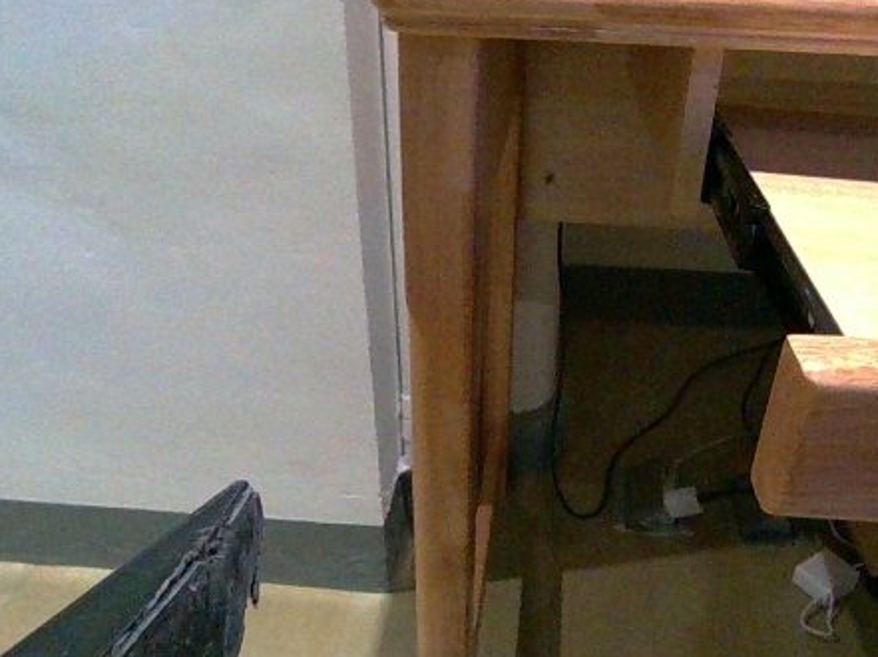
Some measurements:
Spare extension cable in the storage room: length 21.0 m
What is the lateral distance, with direction, from the gripper tips to the spot near (442, 423)? (Unit: millimetres)
45 to the left
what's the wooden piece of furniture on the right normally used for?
It's a desk, normally used for working or writing at.
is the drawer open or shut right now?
The drawer is pulled open.
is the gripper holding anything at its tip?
No, nothing is held at the visible gripper tip.
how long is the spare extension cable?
21.0 m
How far must I push the gripper forward so the fingertips line up with the spot near (442, 423)? (Unit: millimetres) Digits only.
307
